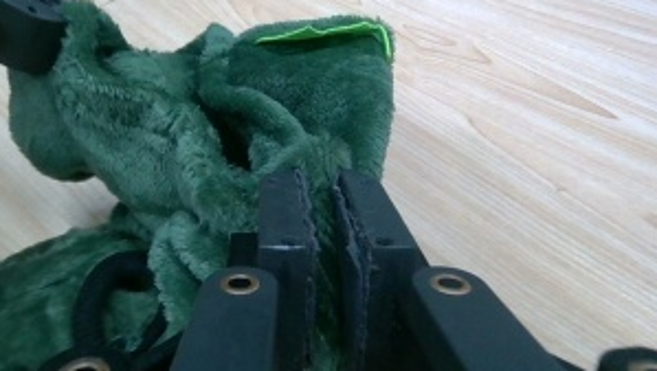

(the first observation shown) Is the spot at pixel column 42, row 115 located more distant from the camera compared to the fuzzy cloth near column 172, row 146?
yes
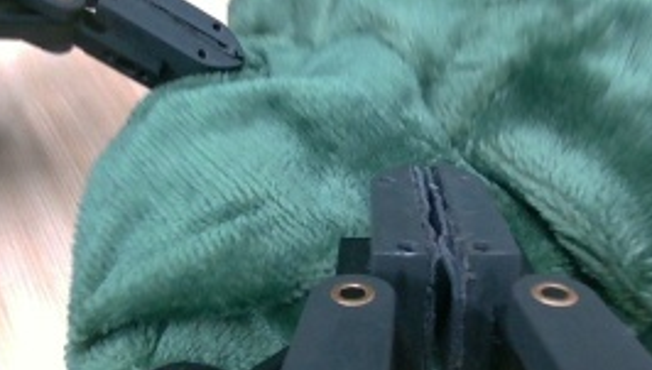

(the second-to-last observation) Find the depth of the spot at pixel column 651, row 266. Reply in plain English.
Depth: 21.3 cm.
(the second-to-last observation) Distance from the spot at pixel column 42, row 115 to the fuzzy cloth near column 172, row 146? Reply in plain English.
roughly 6.1 cm
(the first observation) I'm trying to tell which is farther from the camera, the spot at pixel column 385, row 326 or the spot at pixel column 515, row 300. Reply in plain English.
I think the spot at pixel column 515, row 300.
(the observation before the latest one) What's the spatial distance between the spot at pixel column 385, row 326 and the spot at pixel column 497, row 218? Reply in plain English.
My estimate is 16.2 cm.
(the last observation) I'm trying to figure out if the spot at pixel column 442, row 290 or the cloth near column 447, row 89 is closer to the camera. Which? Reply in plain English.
That would be the spot at pixel column 442, row 290.
